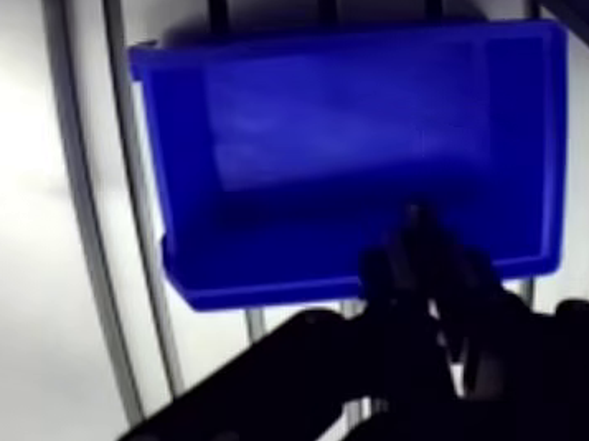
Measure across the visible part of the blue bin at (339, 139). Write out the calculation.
Real span ≈ 17.1 cm
Edge pixels: (156, 181), (565, 142)
Span in the image = √((565 − 156)² + (181 − 142)²) = 411 px
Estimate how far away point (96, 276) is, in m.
0.313
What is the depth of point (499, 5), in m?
0.286
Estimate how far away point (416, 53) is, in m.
0.290
